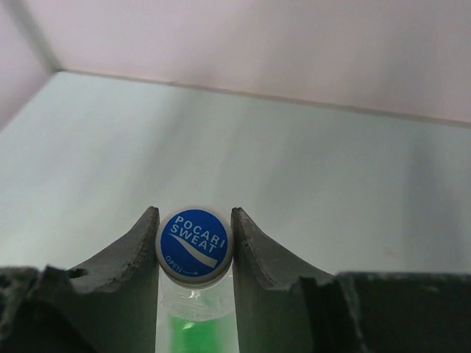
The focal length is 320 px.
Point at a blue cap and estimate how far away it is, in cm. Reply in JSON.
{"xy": [194, 235], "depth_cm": 11.6}
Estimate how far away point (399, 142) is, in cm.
54.7
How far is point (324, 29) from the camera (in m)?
0.530
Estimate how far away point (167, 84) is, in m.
0.762
